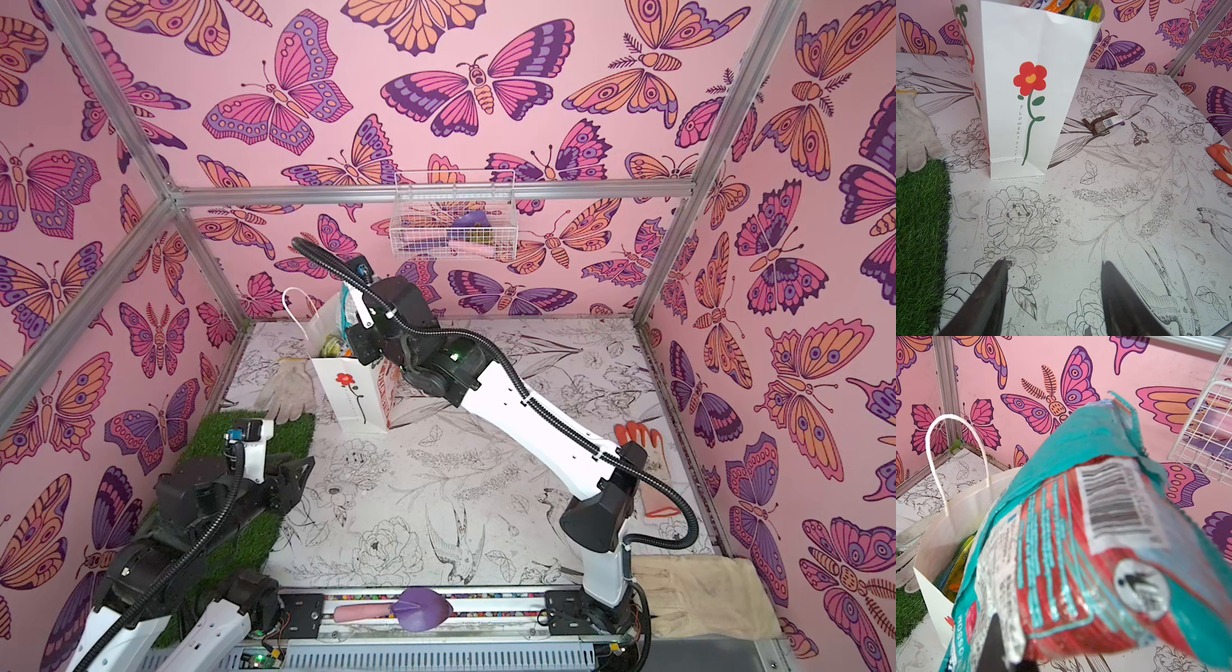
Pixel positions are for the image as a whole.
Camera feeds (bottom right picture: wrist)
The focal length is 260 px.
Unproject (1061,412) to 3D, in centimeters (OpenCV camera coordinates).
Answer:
(-0.8, -17.7, 54.5)

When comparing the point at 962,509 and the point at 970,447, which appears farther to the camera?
the point at 970,447

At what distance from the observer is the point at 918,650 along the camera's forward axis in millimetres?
417

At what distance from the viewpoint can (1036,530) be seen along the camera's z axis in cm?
7.9

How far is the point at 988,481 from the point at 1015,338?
324 millimetres

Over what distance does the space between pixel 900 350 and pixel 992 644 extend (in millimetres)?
619

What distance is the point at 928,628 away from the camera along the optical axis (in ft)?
1.437

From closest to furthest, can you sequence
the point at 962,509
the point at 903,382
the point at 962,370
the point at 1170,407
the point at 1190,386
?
the point at 962,509, the point at 1190,386, the point at 1170,407, the point at 903,382, the point at 962,370

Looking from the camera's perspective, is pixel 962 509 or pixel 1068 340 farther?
pixel 1068 340

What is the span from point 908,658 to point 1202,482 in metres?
0.559

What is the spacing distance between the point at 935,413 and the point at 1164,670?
0.706 m

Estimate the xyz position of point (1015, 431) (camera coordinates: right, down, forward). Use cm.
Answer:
(-12.3, -16.8, 63.7)

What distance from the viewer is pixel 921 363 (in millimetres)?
541

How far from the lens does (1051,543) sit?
0.075 m

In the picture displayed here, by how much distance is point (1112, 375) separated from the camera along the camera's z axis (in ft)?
1.502

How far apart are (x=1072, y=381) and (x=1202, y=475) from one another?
268 millimetres

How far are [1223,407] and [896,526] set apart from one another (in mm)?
625

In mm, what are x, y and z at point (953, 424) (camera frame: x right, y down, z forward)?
(-320, -217, 703)

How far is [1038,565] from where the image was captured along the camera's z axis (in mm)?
74

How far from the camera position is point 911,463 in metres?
0.653

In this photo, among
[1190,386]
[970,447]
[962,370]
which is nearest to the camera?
[1190,386]

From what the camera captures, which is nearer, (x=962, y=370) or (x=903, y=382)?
(x=903, y=382)

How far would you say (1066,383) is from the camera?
1.648 ft
